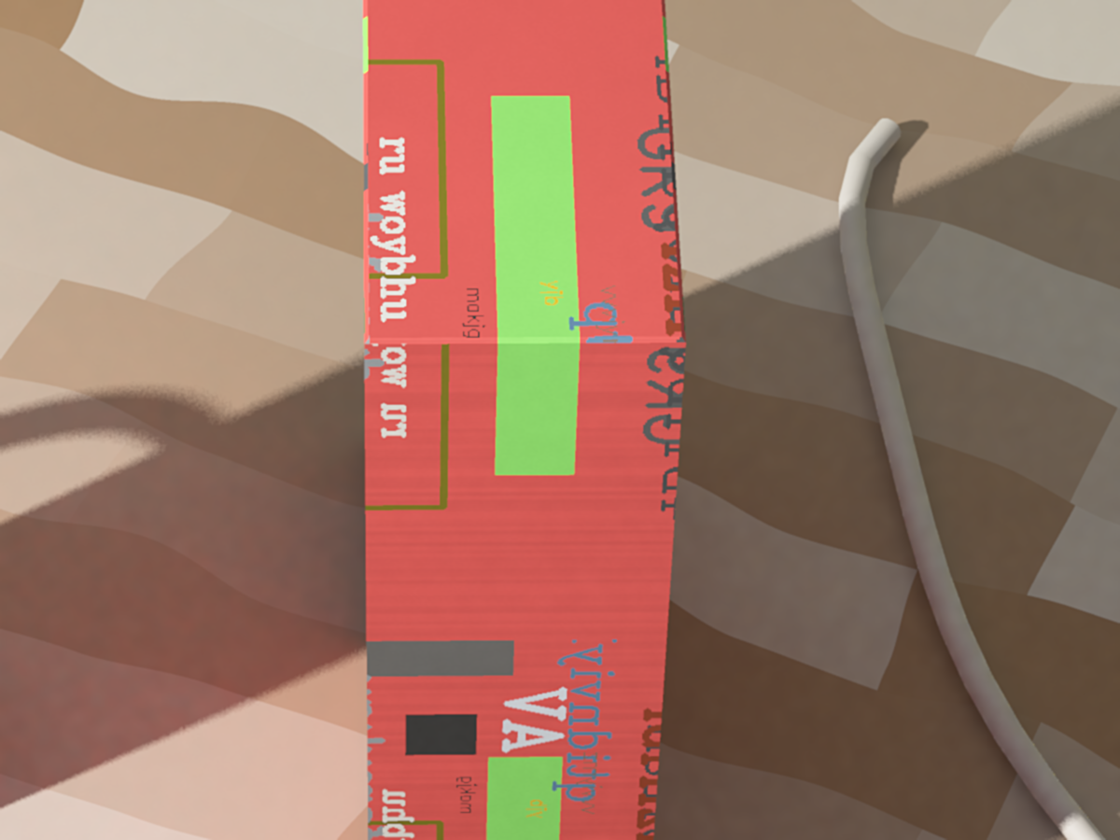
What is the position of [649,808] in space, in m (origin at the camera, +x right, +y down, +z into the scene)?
(0.018, 0.079, 1.012)

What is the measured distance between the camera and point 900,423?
1.164m

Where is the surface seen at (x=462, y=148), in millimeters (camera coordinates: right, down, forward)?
(-18, -51, 936)

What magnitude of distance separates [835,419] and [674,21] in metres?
0.138

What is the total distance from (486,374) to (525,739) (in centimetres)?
11.0

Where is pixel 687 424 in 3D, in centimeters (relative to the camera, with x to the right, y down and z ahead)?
(3.0, 0.1, 117.1)

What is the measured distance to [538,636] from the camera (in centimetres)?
96.9

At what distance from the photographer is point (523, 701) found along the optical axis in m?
0.984

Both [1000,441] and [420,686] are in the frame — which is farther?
[1000,441]

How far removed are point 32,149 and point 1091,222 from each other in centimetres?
26.1

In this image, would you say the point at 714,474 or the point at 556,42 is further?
the point at 714,474

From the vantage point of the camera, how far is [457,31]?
0.957m

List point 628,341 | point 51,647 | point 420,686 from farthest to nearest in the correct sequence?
point 51,647
point 420,686
point 628,341

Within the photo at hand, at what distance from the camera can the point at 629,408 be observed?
0.919 m

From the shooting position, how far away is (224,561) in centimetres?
114.0

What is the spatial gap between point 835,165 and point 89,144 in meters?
0.184

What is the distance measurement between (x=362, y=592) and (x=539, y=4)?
214mm

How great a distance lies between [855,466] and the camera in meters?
1.164

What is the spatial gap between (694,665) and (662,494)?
0.624 feet

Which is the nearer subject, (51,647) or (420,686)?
(420,686)

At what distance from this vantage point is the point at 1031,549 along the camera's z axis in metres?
1.148

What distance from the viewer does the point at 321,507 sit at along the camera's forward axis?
3.778 ft

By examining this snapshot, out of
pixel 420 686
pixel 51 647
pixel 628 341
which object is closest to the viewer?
pixel 628 341
